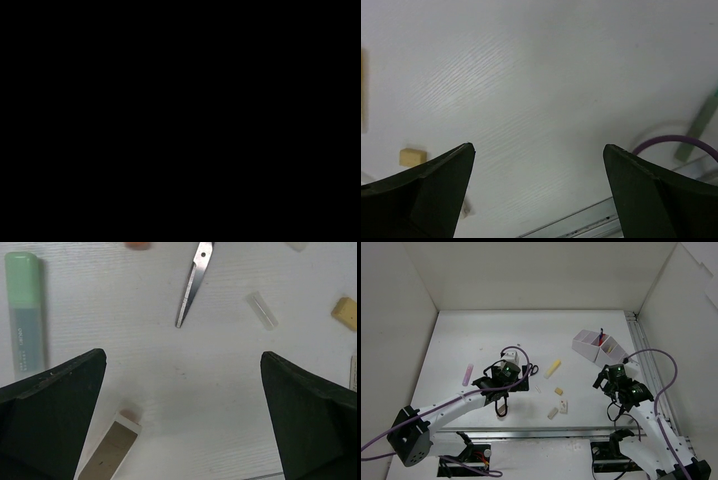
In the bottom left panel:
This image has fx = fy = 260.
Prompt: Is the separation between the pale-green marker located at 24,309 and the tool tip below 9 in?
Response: yes

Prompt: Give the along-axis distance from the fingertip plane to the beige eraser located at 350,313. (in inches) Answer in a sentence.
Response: Along the tool axis, the beige eraser located at 350,313 sits beyond the tool tip by 3.7 in.

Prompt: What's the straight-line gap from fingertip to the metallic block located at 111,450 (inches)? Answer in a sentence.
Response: Measured from the fingertips, the metallic block located at 111,450 is 4.7 in away.

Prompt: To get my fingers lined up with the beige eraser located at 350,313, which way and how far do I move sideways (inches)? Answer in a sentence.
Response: The sideways correction needed to align the end effector with the beige eraser located at 350,313 is 6.6 in to the right.

